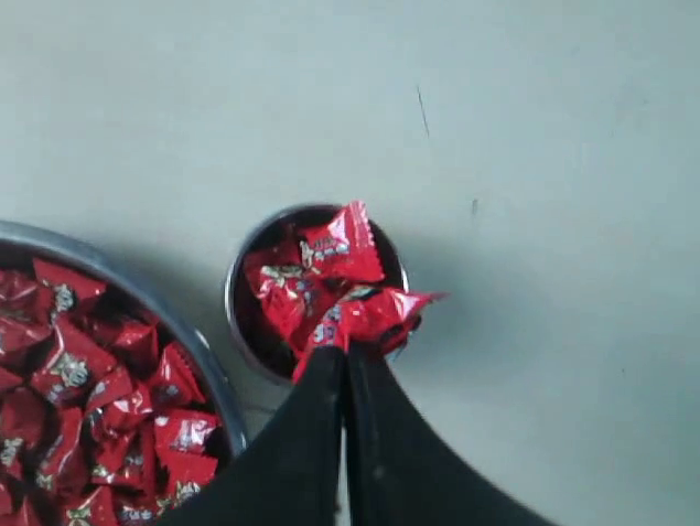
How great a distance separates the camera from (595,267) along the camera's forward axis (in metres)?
0.298

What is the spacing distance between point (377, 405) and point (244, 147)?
0.207m

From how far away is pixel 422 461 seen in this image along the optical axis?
0.075 meters

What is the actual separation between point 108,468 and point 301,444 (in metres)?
0.195

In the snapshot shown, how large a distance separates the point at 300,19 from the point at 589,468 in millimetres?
277

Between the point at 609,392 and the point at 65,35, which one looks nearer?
the point at 65,35

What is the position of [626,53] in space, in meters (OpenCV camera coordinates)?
(0.158, -0.120, 0.309)

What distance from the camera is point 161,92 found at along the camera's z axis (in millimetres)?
266

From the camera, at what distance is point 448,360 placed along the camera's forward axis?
0.925 ft

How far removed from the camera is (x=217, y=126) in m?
0.270

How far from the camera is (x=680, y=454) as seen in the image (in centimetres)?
29.8

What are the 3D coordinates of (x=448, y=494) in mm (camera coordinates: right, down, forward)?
(12, 28, 67)

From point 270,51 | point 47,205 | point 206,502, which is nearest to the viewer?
point 206,502

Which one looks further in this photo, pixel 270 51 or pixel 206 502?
pixel 270 51

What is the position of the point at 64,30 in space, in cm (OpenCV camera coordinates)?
(-13.8, -11.2, 26.0)

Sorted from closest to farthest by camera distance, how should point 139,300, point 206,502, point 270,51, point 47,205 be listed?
point 206,502 → point 139,300 → point 47,205 → point 270,51

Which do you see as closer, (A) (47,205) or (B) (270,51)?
(A) (47,205)

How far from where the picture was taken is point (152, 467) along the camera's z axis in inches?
9.61

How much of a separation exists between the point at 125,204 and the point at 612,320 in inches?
10.19

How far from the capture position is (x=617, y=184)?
30.3cm

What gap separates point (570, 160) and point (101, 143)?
0.800ft

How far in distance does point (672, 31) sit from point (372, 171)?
0.660ft

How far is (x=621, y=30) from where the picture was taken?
310mm
